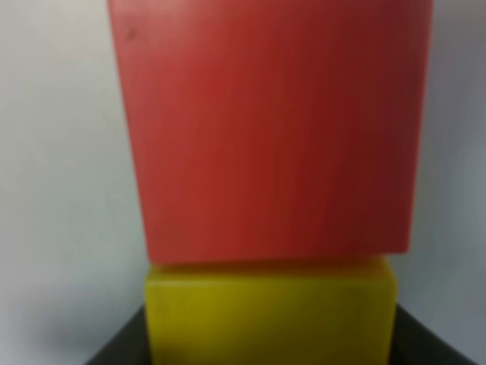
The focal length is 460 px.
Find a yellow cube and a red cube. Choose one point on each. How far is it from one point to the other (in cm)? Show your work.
Yellow cube: at (269, 312), depth ≈ 8.3 cm
Red cube: at (265, 129), depth ≈ 7.2 cm
Difference across the image ≈ 3.2 cm
Depth difference = 8.3 − 7.2 = 1.1 cm
Distance = √(difference across the image² + depth difference²) = √(3.2² + 1.1²) = 3.4 cm
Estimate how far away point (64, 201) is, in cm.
11.0
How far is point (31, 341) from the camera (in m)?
0.088
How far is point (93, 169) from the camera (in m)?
0.107
